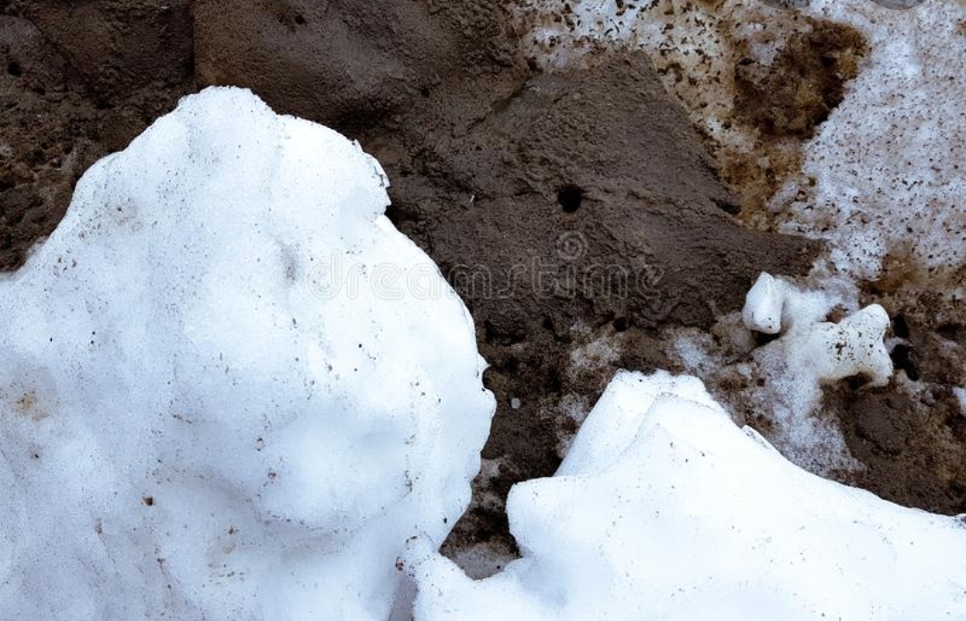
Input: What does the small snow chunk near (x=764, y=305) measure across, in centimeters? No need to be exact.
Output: Approximately 3cm.
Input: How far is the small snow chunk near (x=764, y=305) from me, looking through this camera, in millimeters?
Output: Approximately 1125mm.
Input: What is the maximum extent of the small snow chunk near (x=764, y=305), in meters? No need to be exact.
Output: Approximately 0.05m.
